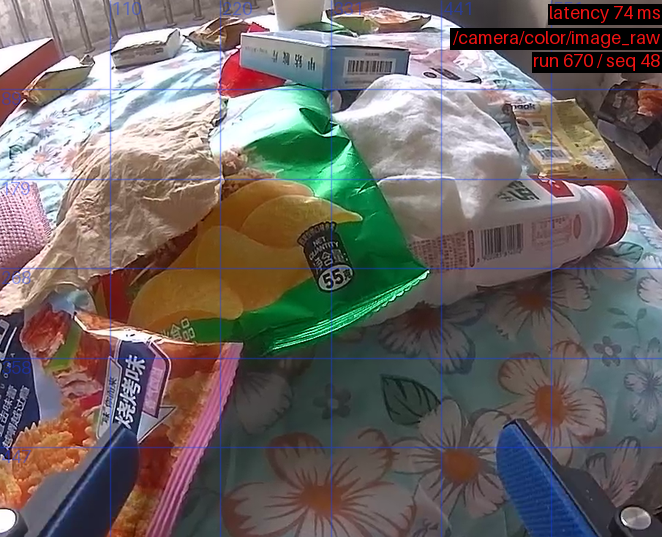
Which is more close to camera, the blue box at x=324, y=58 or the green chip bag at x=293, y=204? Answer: The green chip bag.
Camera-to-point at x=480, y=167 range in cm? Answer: 20.7 cm.
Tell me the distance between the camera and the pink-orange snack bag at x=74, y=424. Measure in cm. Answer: 15.3 cm.
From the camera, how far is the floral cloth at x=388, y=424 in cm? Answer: 20.0 cm.
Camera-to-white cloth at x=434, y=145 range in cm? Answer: 21.3 cm.
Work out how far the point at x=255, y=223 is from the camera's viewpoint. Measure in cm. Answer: 19.0 cm.
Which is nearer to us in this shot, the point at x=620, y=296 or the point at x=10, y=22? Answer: The point at x=620, y=296.
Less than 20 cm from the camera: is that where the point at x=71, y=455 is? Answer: Yes.
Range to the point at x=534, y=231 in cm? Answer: 21.9 cm.
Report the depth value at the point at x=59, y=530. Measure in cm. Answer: 6.2 cm.
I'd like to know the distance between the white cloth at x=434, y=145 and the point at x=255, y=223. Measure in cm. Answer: 9.6 cm.
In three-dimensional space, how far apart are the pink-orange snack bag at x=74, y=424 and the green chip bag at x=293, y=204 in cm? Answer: 13.0 cm.
